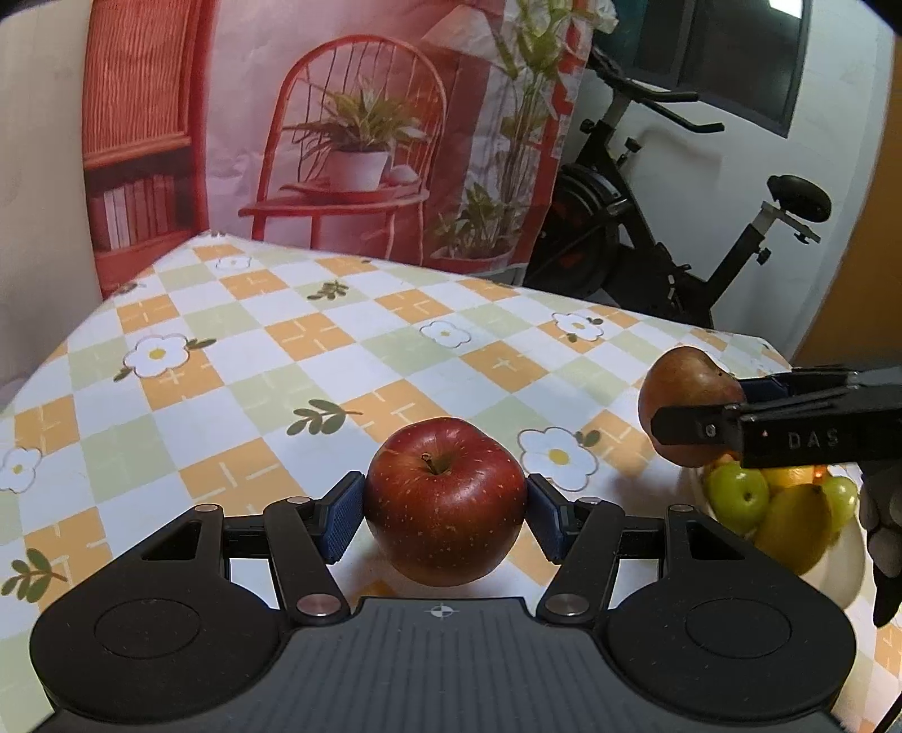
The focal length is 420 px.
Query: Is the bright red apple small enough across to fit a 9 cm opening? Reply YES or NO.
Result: YES
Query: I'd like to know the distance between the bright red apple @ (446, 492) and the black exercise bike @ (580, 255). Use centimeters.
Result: 136 cm
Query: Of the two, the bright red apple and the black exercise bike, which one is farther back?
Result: the black exercise bike
